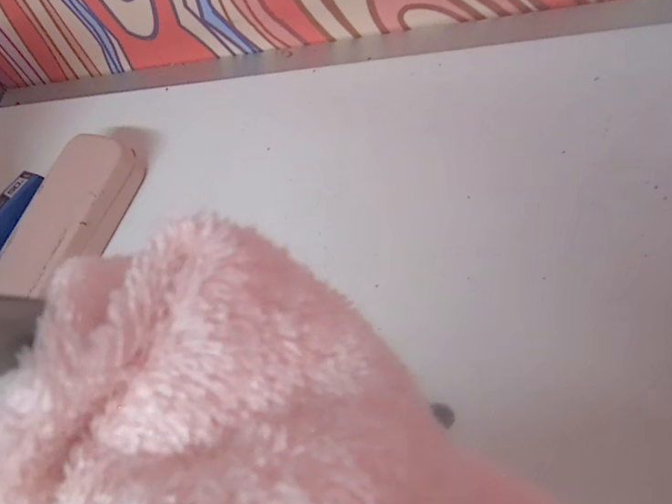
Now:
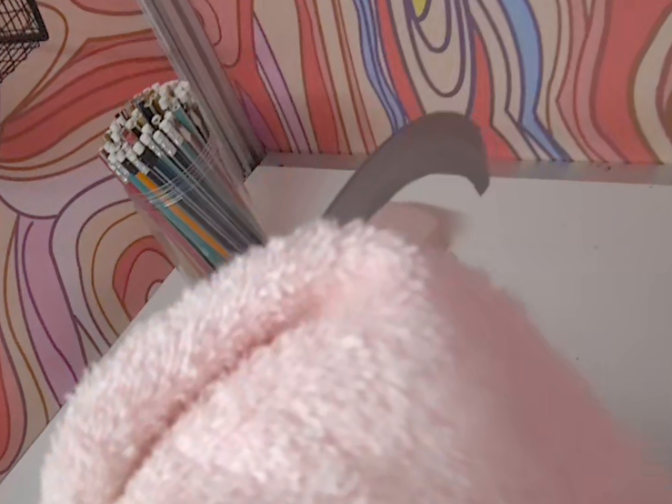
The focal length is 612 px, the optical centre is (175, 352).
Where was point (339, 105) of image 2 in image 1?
[43, 27]
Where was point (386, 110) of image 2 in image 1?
[85, 25]
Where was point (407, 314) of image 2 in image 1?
moved
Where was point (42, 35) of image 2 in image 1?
out of view
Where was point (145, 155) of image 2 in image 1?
out of view
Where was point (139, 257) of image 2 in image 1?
out of view
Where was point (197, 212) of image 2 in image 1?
out of view
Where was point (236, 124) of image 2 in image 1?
out of view
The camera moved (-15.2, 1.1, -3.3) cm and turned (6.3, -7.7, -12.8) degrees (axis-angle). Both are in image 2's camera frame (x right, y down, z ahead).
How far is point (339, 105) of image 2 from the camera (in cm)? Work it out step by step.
Same point in image 1: (43, 27)
Lens distortion: small, but non-square pixels can throw off triangulation
Depth by eye ≈ 61.4 cm
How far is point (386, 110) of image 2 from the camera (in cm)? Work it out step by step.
Same point in image 1: (85, 25)
Lens distortion: small, but non-square pixels can throw off triangulation
Depth by eye ≈ 57.6 cm
